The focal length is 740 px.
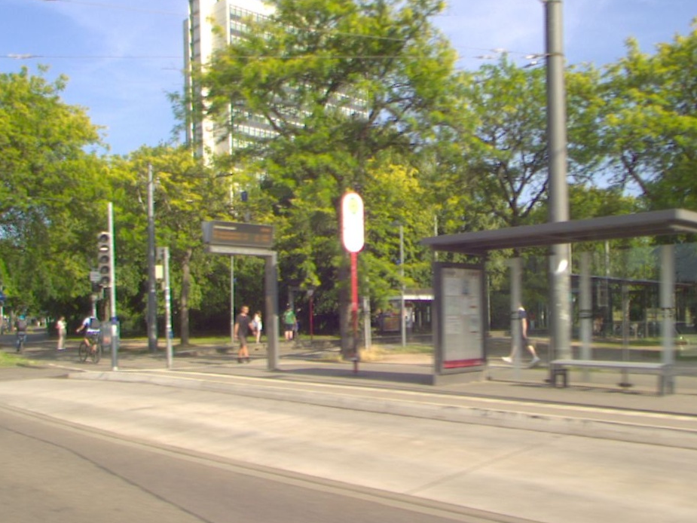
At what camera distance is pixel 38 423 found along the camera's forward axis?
11.0m

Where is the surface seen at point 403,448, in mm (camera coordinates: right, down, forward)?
(614, 1996, 8081)

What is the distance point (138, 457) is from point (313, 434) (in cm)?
215

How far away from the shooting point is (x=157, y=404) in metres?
12.4

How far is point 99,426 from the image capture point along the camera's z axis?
1050 cm

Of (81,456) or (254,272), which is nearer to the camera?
(81,456)

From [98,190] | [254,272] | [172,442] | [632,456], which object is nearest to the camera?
[632,456]

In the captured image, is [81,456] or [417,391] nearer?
[81,456]

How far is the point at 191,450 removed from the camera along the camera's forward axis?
27.8 ft

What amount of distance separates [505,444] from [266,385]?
5909mm

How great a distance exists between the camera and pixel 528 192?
105 feet

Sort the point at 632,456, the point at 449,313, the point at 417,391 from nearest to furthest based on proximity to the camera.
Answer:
the point at 632,456 → the point at 417,391 → the point at 449,313

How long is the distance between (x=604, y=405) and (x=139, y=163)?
3075 cm

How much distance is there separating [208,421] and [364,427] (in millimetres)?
2384

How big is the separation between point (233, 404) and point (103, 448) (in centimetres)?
347

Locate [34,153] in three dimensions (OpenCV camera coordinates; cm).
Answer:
(-1341, -441, 3241)

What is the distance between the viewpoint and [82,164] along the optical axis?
109ft

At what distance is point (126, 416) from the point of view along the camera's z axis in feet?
36.9

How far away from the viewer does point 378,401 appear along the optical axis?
35.2ft

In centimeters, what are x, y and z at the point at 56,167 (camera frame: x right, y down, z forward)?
(-1273, -389, 3300)

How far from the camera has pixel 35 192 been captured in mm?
37686

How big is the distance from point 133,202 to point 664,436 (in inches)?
1278

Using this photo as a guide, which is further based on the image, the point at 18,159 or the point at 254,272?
the point at 254,272
